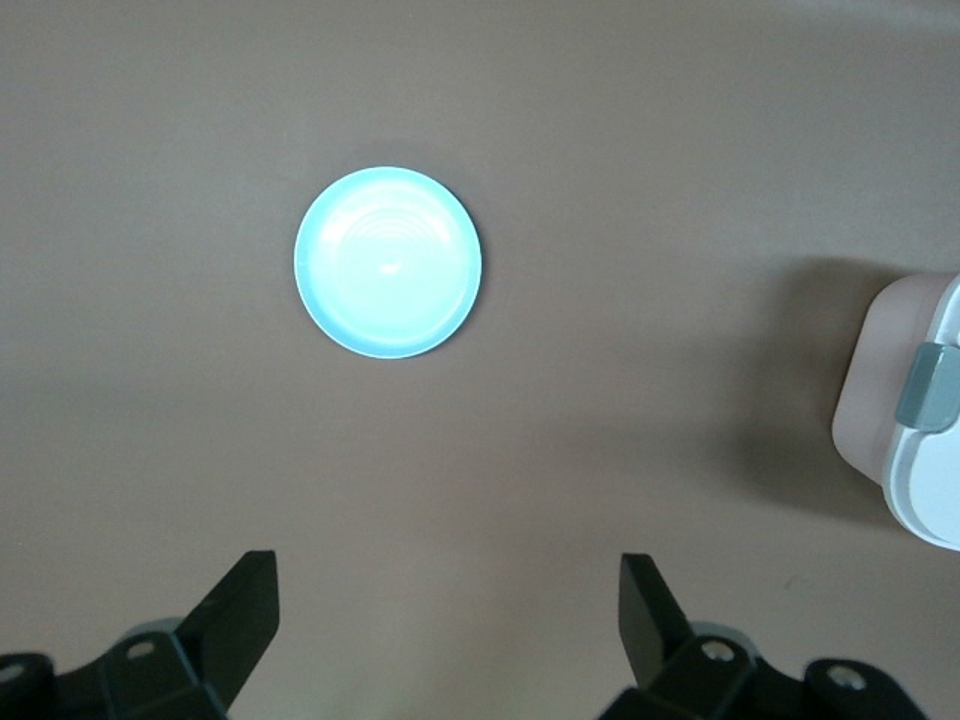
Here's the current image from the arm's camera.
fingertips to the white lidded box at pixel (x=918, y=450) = 17 in
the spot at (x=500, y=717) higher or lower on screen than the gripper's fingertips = lower
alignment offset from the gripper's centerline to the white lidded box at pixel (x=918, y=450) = right: 13 in, down: 1 in
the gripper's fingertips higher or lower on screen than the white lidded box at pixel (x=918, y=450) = lower
